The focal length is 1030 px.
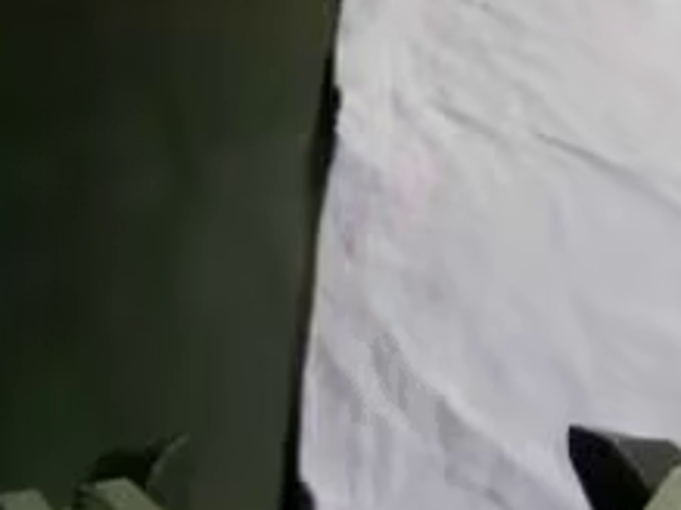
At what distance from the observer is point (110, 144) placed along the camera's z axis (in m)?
0.313

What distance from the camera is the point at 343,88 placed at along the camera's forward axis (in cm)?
36.7

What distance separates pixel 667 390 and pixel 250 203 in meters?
0.136

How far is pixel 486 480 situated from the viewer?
0.261 metres

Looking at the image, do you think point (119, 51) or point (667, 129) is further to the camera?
point (667, 129)

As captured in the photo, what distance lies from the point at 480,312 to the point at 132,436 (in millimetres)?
112

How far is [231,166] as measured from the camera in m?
0.321

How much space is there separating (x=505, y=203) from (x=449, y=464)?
0.369ft

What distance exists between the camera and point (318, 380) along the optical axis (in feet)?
0.886

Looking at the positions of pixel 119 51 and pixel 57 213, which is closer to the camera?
pixel 57 213

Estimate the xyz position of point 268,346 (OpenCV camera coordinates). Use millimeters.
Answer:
(-19, 24, 274)

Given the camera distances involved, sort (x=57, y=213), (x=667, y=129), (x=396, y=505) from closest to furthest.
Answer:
(x=396, y=505), (x=57, y=213), (x=667, y=129)

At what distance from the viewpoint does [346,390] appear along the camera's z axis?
270 millimetres

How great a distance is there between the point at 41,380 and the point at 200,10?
0.588 feet

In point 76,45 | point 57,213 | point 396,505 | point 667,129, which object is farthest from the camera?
point 667,129

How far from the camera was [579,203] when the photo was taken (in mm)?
354

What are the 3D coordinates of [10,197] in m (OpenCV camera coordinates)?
(-0.093, -0.016, 0.286)

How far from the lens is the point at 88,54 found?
1.122 feet

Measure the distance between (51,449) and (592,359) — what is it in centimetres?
15.7

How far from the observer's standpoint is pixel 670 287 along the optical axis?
335 millimetres

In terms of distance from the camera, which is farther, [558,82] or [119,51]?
[558,82]

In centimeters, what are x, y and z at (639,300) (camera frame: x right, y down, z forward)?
(9.5, 1.4, 32.7)

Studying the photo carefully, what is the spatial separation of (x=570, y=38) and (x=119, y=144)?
21.4 centimetres
